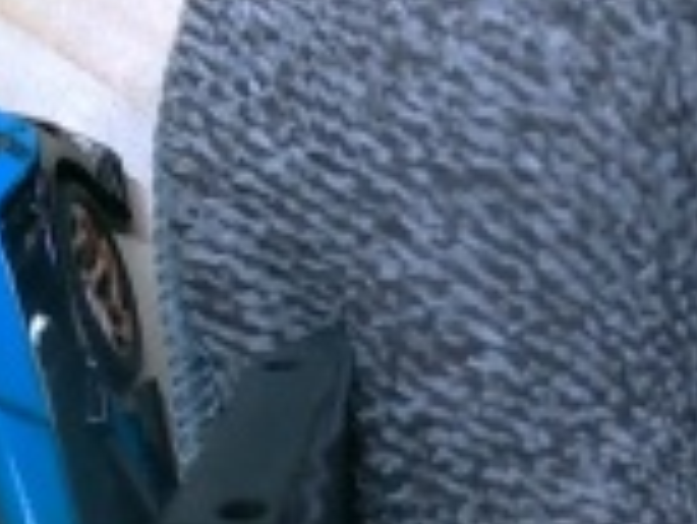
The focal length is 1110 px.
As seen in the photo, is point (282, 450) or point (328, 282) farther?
point (328, 282)

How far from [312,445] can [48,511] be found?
1.29 inches

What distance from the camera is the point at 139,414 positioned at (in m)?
0.10

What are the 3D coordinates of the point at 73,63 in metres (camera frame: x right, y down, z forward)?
(-0.034, -0.025, 0.148)

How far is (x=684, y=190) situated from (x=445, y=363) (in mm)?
26

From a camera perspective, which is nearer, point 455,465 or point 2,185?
point 455,465

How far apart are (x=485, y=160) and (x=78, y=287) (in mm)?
42

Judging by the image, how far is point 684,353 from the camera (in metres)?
0.09

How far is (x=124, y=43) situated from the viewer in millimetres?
147

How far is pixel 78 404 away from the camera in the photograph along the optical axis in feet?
0.34

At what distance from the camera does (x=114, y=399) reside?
0.359 feet

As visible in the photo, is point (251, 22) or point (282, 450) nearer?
point (282, 450)

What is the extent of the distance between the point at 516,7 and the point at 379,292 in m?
0.03

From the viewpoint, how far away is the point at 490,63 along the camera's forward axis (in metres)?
0.10

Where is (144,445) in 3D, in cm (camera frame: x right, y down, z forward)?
(-1.7, 1.6, 9.7)

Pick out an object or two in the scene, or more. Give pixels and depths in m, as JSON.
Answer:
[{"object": "grey knitted cloth", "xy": [643, 206], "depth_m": 0.092}]

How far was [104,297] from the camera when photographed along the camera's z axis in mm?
105

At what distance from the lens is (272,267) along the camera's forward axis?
0.328 feet
